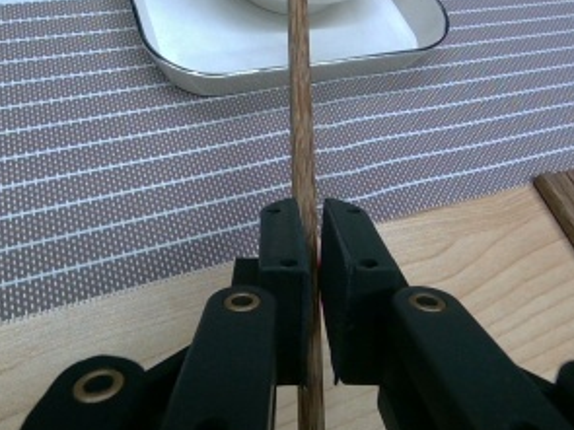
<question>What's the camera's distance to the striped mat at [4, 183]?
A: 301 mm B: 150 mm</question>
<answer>B: 150 mm</answer>
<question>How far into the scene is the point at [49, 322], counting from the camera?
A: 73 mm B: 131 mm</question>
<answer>B: 131 mm</answer>
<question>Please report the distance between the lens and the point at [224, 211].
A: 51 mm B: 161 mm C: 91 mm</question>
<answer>B: 161 mm</answer>
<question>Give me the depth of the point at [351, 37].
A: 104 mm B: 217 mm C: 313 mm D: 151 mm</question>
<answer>B: 217 mm</answer>
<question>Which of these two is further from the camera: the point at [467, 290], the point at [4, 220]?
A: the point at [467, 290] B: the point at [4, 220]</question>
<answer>A: the point at [467, 290]</answer>
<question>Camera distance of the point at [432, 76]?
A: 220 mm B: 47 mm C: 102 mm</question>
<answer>A: 220 mm</answer>
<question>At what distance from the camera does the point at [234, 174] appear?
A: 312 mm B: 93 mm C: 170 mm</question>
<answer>C: 170 mm</answer>
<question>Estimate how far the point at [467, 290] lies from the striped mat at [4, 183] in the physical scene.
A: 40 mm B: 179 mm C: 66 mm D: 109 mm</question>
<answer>B: 179 mm</answer>
